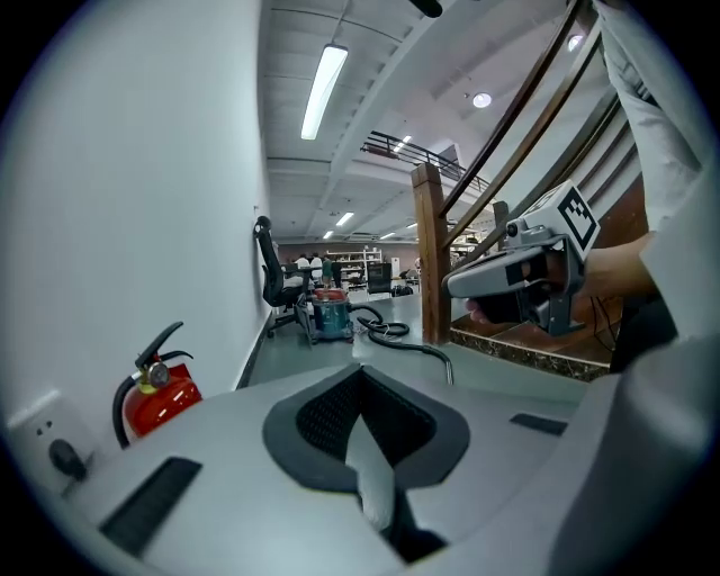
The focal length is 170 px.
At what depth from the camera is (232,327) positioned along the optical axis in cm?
72.7

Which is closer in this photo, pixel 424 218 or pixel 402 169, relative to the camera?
pixel 424 218

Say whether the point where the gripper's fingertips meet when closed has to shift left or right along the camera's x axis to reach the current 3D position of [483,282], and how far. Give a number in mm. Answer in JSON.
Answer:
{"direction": "right", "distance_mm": 107}

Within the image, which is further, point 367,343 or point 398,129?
point 398,129

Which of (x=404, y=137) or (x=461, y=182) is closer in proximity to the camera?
(x=461, y=182)

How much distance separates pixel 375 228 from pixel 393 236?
72.1 centimetres

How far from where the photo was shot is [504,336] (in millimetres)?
823

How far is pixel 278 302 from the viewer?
1.495 m

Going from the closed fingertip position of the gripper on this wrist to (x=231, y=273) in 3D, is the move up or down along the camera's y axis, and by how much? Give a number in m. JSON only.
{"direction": "up", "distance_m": 0.110}

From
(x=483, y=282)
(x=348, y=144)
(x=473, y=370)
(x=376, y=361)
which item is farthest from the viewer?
(x=348, y=144)

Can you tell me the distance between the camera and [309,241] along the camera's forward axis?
581.5 cm

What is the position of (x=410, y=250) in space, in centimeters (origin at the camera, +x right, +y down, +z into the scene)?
(193.7, -130.8, 630.5)

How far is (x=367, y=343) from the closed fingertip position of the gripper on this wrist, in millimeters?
1284

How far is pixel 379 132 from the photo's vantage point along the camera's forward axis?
3311 millimetres

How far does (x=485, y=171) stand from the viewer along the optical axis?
14.904 feet

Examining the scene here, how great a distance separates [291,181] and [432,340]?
3.884 m

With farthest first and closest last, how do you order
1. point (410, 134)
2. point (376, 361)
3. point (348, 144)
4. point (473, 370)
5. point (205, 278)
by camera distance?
1. point (410, 134)
2. point (348, 144)
3. point (376, 361)
4. point (473, 370)
5. point (205, 278)

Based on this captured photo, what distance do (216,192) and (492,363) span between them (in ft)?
5.493

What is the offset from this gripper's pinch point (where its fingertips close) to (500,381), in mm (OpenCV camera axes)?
(680, 427, 511)

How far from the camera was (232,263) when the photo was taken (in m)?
0.828

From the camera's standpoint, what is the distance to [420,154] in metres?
3.683

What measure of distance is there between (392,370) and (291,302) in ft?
3.708

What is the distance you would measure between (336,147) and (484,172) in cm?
562.0

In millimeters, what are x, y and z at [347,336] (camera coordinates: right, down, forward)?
(-105, 442, 1377)

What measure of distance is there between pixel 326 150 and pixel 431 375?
3286mm

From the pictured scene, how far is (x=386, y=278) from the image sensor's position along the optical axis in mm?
3435

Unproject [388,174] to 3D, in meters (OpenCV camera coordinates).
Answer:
(0.596, -2.250, 3.108)
